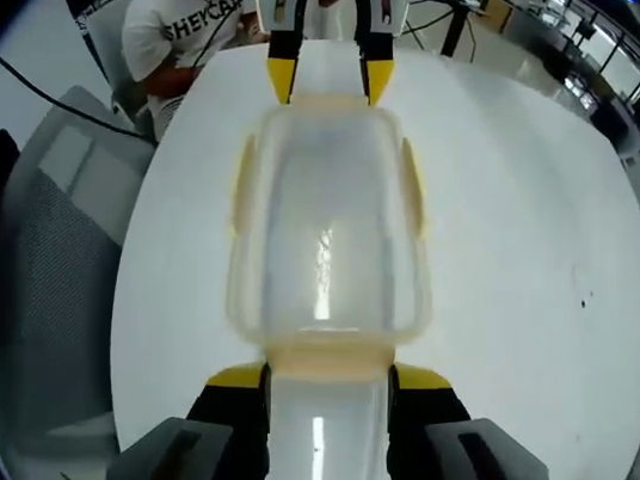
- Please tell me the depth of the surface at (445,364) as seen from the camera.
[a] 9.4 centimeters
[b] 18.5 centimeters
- [b]
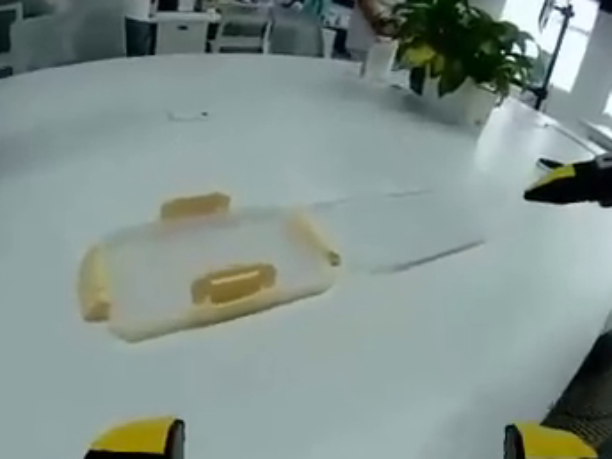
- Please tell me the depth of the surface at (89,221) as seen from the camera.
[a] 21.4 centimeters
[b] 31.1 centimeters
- [b]
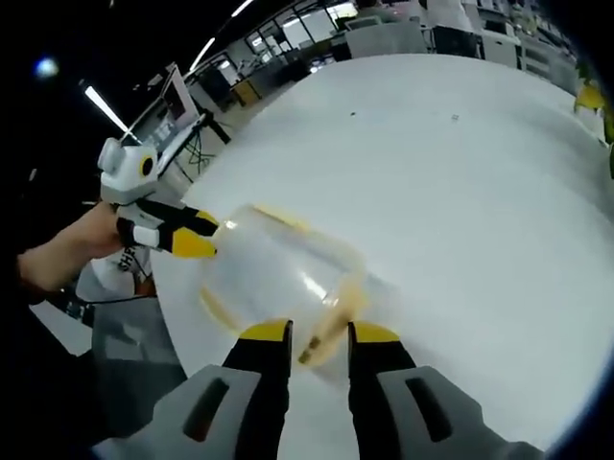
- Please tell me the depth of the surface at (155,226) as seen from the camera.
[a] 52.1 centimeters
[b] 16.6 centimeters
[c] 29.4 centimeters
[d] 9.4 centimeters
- [b]
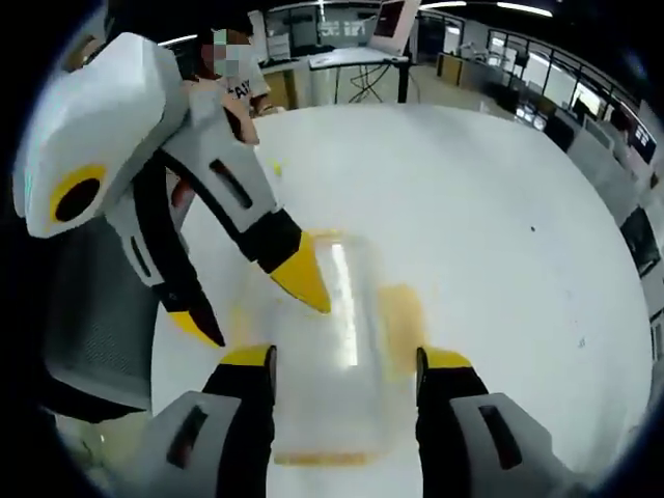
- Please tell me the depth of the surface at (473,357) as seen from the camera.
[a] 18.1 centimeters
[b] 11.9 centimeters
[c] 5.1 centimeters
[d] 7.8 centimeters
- [a]
